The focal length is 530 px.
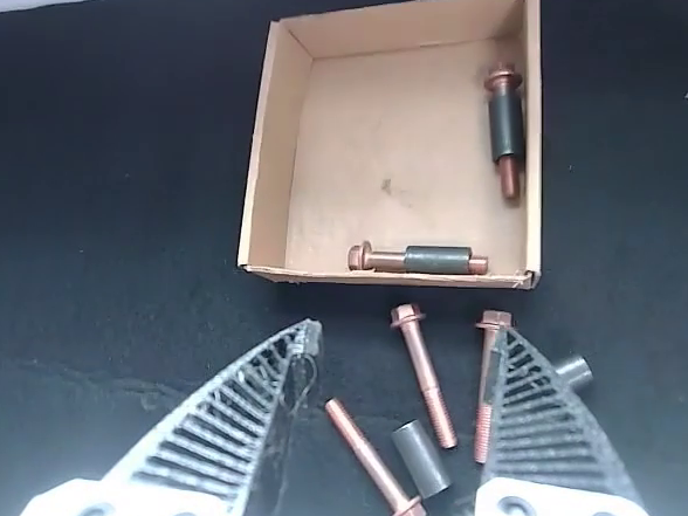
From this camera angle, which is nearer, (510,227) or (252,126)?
(510,227)

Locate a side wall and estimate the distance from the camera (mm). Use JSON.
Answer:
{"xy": [532, 136], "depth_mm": 265}

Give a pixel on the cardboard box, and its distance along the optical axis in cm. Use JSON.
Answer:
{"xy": [263, 148], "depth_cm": 30.1}

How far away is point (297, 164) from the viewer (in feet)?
1.114

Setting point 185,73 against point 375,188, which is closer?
point 375,188

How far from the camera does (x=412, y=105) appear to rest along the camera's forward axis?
1.059 feet

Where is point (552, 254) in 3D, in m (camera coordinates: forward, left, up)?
(0.282, -0.110, 0.002)

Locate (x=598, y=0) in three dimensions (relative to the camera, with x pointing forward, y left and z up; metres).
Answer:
(0.304, -0.145, 0.147)

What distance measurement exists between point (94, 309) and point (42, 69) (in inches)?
9.15

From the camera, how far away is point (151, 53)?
0.416 m

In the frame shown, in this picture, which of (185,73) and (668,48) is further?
(185,73)

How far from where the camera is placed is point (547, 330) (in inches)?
10.79

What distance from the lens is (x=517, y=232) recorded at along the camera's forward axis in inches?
11.13

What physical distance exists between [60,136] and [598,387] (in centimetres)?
42.5

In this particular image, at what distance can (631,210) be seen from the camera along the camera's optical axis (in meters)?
0.273

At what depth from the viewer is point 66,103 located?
1.438 ft

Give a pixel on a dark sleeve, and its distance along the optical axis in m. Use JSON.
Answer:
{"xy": [421, 458], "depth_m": 0.267}

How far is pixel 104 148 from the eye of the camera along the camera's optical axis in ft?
1.346

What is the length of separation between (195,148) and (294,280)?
0.137 m

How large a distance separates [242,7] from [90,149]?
0.160 meters
